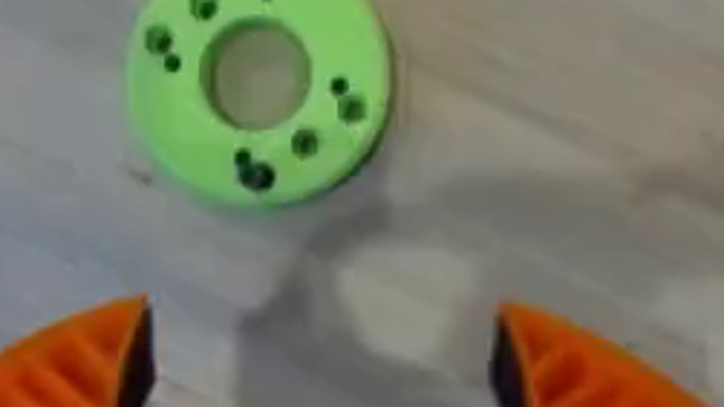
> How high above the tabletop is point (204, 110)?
Approx. 1.9 centimetres
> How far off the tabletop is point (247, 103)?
Approx. 0.0 centimetres
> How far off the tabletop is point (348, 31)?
Approx. 1.9 centimetres
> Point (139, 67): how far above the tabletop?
Approx. 1.9 centimetres
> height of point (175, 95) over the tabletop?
Approx. 1.9 centimetres
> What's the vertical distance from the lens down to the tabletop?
Approx. 37.5 centimetres
